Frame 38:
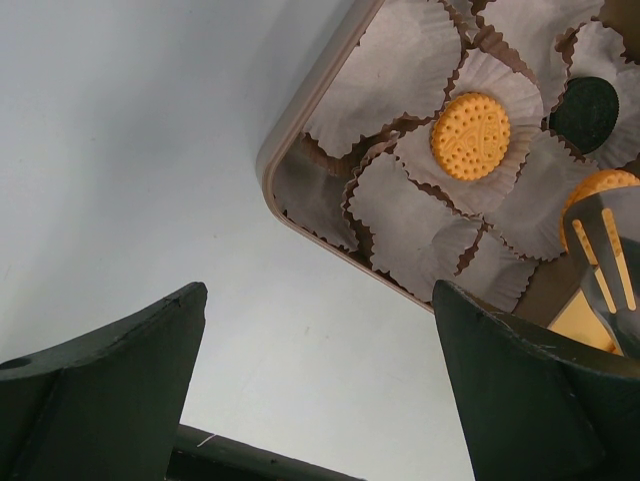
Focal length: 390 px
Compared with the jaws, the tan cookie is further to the right in the image.
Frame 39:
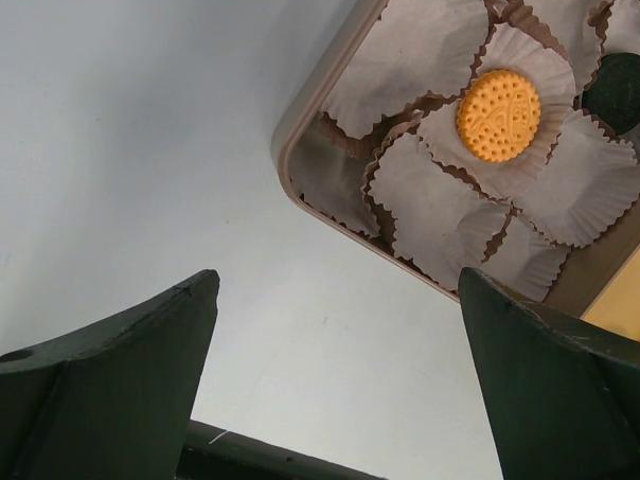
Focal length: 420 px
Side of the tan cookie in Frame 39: right.
